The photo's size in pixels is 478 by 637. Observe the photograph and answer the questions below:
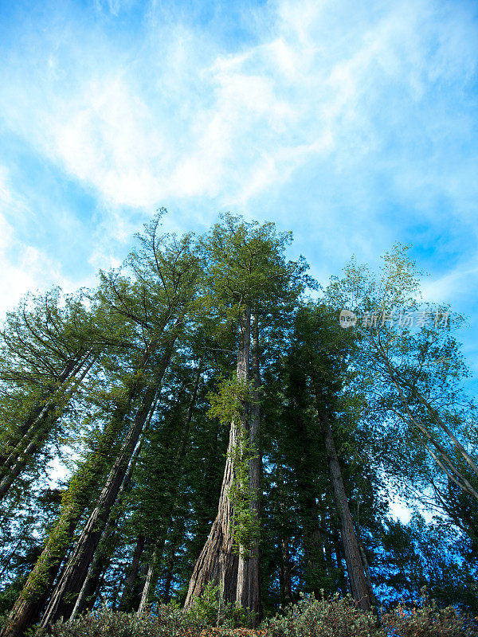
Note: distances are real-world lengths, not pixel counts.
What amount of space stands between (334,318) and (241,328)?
4864 millimetres

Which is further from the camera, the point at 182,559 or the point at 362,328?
the point at 362,328

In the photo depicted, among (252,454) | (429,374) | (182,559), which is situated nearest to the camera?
(252,454)

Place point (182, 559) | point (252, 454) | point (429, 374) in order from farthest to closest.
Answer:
point (429, 374) → point (182, 559) → point (252, 454)

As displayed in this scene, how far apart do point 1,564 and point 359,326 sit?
61.8 feet

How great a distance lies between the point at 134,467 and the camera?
10.2 meters

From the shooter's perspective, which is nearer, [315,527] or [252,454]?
[252,454]

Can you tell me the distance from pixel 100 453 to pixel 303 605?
702 cm

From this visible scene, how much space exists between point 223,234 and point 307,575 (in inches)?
491

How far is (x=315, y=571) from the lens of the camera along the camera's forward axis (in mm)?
9594

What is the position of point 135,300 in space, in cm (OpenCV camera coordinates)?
(-396, -69, 1172)

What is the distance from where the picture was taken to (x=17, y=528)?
12.9 metres

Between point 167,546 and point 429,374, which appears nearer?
point 167,546

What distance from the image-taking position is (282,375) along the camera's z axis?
13148 mm

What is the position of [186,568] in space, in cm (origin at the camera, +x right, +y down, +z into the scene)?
(-159, 751, 916)

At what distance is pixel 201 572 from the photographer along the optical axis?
229 inches

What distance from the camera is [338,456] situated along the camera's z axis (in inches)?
495

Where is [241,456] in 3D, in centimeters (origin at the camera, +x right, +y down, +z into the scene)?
(7, 330, 729)

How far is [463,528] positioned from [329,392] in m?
8.43

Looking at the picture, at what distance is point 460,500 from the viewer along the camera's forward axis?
13.5 metres

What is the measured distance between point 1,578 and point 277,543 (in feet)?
38.8

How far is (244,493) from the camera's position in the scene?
21.9 ft

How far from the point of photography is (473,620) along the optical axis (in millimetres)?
4230
